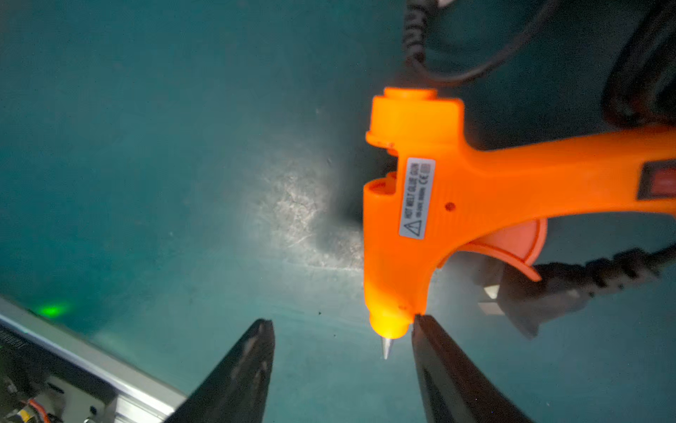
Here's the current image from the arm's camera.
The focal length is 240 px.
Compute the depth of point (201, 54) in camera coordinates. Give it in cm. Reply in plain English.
Point (201, 54) appears at a camera distance of 10.7 centimeters.

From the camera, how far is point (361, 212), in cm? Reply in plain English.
The distance from the camera to point (361, 212) is 11.9 centimeters.

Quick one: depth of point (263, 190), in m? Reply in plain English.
The range from the camera to point (263, 190) is 0.124 meters.

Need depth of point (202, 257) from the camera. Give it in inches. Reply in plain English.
Point (202, 257) sits 5.7 inches from the camera.

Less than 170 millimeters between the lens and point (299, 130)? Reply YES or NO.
YES.

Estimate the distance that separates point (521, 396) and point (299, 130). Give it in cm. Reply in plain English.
Taking depth into account, point (521, 396) and point (299, 130) are 18.3 centimeters apart.

